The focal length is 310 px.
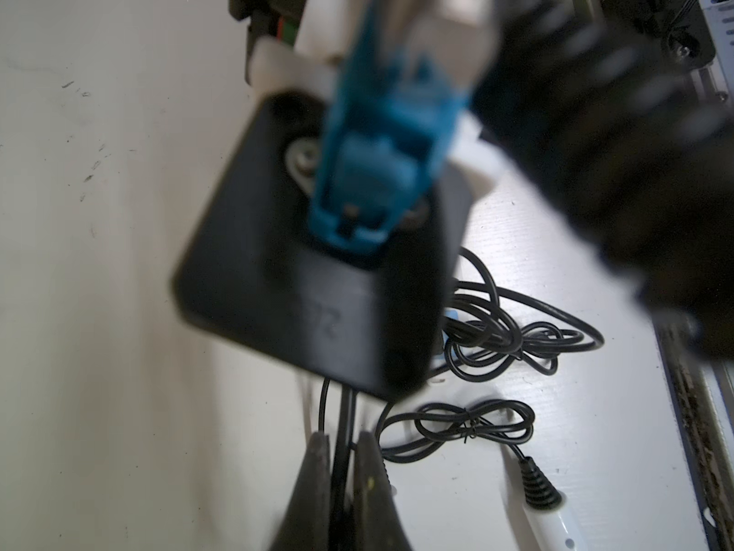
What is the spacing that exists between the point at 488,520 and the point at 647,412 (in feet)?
0.506

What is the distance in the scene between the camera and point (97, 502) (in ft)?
0.819

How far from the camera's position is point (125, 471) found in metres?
0.253

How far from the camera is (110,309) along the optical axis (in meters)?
0.266

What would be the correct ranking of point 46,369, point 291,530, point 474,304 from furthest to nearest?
point 46,369 > point 474,304 > point 291,530

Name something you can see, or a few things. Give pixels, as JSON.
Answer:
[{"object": "thin black cord", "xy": [345, 410]}]

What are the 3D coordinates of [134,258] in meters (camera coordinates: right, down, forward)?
(-0.219, -0.015, 0.272)

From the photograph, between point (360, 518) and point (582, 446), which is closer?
point (360, 518)

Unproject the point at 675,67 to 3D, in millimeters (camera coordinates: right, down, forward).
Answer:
(269, -171, 293)

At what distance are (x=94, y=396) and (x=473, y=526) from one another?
343 millimetres

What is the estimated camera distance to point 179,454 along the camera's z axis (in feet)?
0.838

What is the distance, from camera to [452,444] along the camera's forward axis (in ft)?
0.863

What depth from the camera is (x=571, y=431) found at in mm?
267

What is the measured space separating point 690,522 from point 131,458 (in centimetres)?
46.0

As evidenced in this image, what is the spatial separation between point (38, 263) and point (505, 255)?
436 mm

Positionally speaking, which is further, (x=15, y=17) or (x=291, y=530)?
(x=15, y=17)

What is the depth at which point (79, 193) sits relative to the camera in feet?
0.908

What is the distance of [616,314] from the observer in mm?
278
